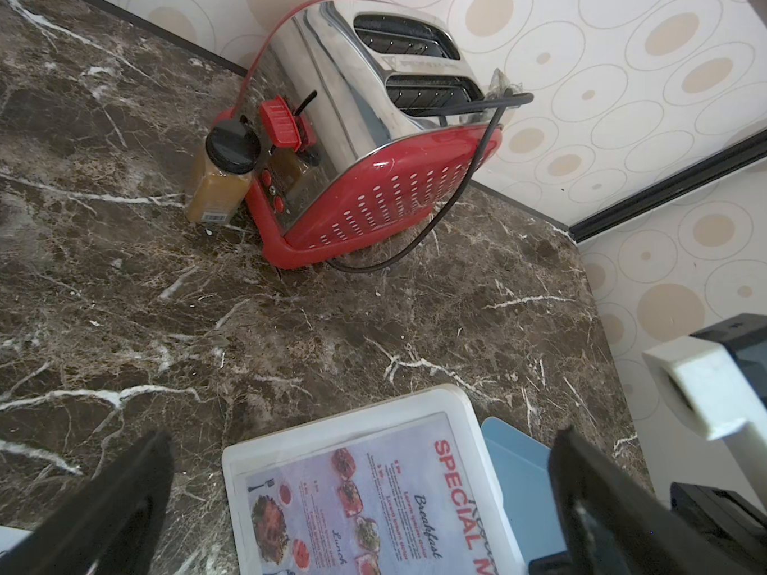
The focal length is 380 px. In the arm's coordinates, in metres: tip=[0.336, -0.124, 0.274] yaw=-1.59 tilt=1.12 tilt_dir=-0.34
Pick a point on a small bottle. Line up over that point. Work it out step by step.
Small bottle: at (221, 175)
Going straight down, the gripper lands at: (171, 477)
Error right in the image: about -0.024 m, ignoring height (the point only appears right of the landing spot because of the viewpoint)
Error up in the image: about 0.200 m
Image right, in the arm's axes = (cos(yaw), sin(yaw)) = (cos(-1.59), sin(-1.59)) = (-0.019, -1.000)
Image up, in the arm's axes = (-sin(yaw), cos(yaw)) = (1.000, -0.019)
Move = error right * image right + error up * image up = -0.024 * (-0.019, -1.000) + 0.200 * (1.000, -0.019) = (0.200, 0.020) m
Goal = tip + move = (0.336, -0.124) + (0.200, 0.020) = (0.536, -0.104) m
Length of the move = sqrt(0.200^2 + 0.020^2) = 0.201 m
Lined up before moving (within 0.02 m)? 0.201 >= 0.02, so no
